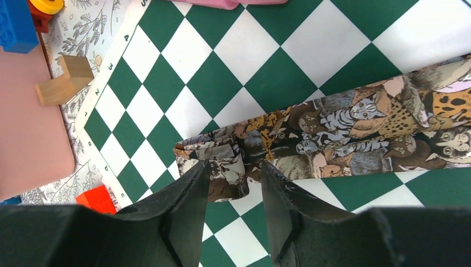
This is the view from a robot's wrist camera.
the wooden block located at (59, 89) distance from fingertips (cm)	24.7
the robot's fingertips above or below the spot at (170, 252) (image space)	above
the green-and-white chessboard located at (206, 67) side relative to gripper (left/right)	left
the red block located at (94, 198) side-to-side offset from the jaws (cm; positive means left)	+16.0
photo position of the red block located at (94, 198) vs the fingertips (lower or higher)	lower
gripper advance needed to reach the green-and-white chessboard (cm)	7.8
